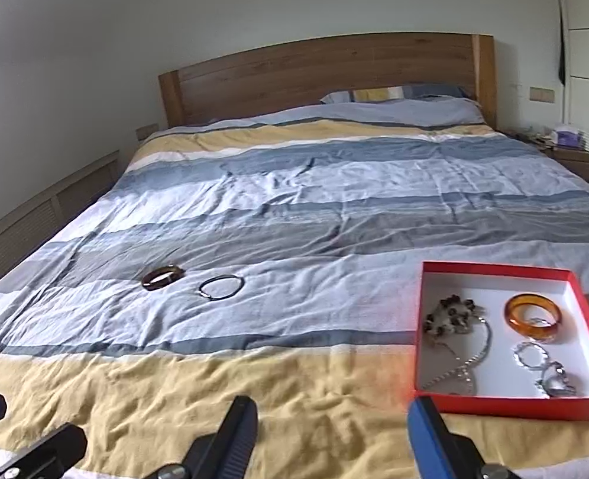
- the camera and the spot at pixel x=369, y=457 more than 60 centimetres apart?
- No.
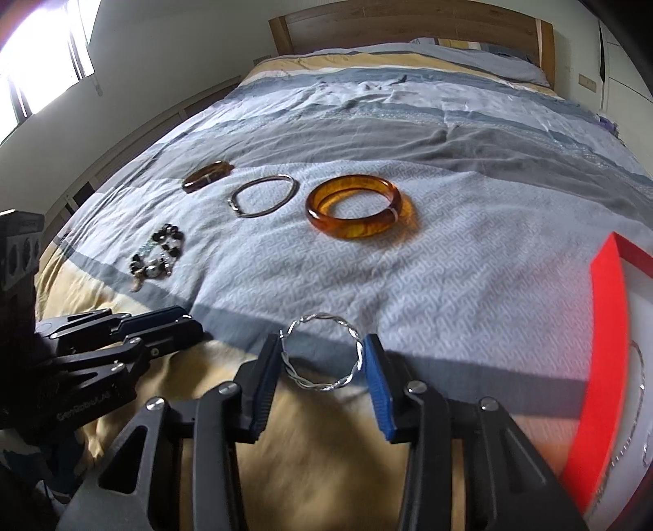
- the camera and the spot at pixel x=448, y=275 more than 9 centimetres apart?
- Yes.
